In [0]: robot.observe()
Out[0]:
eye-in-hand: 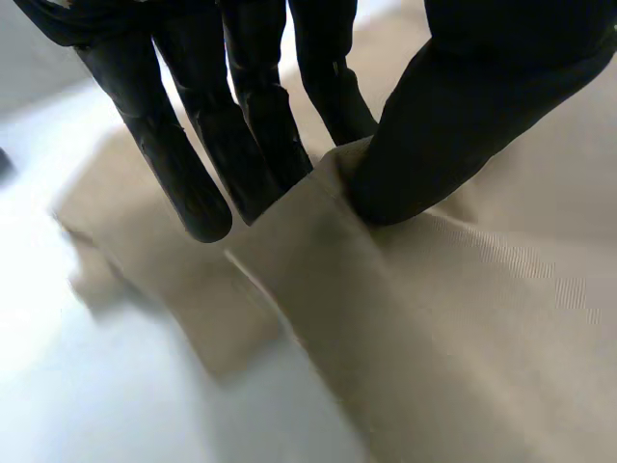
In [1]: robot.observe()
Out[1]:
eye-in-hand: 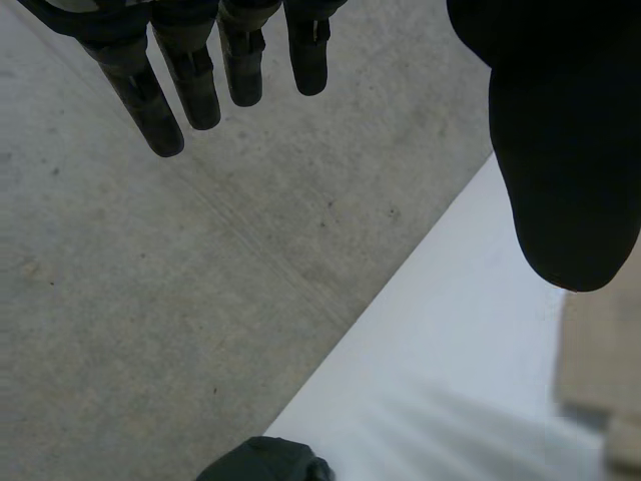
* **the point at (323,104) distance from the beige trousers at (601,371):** 59.0 cm
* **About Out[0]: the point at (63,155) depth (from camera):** 38.0 cm
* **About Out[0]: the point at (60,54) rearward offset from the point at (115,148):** 22.3 cm
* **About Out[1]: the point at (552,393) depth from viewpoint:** 25.9 cm
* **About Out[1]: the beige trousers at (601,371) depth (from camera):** 24.3 cm
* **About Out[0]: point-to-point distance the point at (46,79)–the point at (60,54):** 4.4 cm
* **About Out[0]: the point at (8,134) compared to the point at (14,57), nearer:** the point at (8,134)
